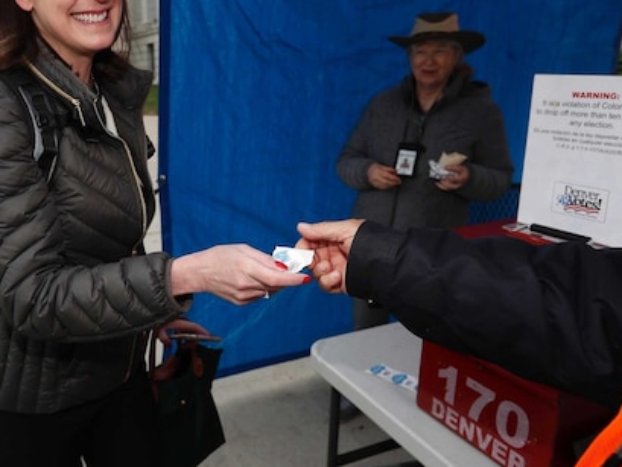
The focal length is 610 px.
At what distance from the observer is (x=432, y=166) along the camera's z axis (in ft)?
10.0

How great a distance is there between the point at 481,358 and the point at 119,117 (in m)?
1.08

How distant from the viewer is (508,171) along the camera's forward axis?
3.32 meters

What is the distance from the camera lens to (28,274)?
1254mm

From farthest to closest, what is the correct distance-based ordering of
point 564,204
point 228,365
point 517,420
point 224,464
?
1. point 228,365
2. point 224,464
3. point 564,204
4. point 517,420

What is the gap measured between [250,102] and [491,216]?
1.96m

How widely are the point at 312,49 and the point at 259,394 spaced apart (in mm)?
2048

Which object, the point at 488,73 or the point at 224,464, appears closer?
the point at 224,464

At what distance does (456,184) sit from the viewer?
10.1 ft

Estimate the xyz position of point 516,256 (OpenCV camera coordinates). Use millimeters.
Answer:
(414, 49, 1341)

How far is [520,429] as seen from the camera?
1.48 m

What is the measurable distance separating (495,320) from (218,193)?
226cm

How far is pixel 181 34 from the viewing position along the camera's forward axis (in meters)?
2.97

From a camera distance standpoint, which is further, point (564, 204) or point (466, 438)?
point (564, 204)

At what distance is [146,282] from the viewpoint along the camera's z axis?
1.32 meters

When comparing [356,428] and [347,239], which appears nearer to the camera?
[347,239]

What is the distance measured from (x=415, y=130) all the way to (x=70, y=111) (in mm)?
2136

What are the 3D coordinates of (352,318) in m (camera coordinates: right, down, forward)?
(0.24, 0.55, 3.99)

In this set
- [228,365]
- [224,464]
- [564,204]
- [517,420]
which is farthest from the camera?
[228,365]

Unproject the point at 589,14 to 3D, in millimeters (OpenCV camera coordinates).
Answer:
(1926, -1548, 4715)

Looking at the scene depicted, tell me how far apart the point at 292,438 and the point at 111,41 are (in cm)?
242

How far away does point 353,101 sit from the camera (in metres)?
3.68

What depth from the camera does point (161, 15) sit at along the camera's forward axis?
9.42 feet
